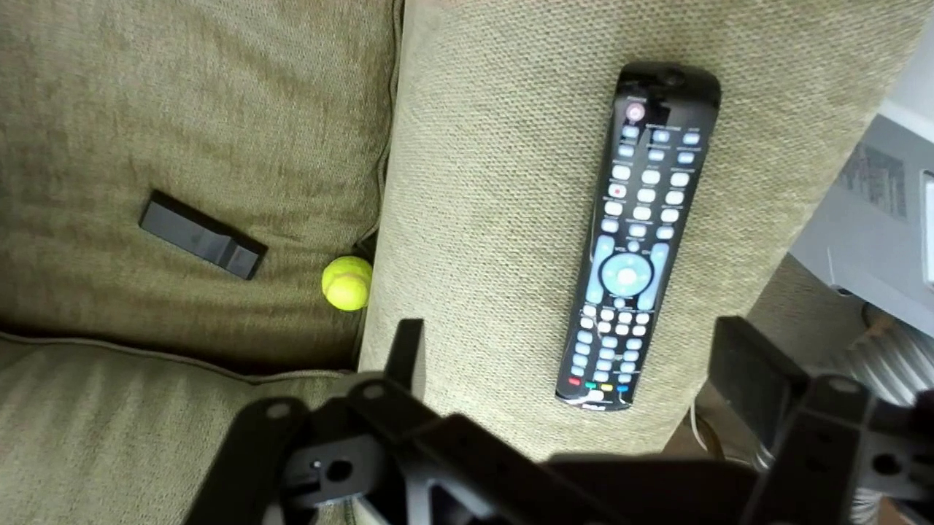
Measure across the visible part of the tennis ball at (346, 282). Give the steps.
Actual size ≈ 6.5 cm
Edges: (346, 256), (346, 310)
Size in pixels = 310 − 256 = 54 px
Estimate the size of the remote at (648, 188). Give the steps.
Actual size ≈ 20.6 cm
Edges: (604, 410), (674, 64)
Size in pixels = √((674 − 604)² + (410 − 64)²) = 353 px
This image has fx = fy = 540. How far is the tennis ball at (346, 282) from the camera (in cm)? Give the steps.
Distance = focal length × actual size / size in pixels = 540 × 6.5 / 54 = 65.0 cm
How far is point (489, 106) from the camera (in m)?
0.317
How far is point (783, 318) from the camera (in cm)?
118.3
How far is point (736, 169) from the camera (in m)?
0.292
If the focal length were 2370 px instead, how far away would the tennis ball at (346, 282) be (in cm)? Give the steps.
Distance = focal length × actual size / size in pixels = 2370 × 6.5 / 54 = 285.3 cm
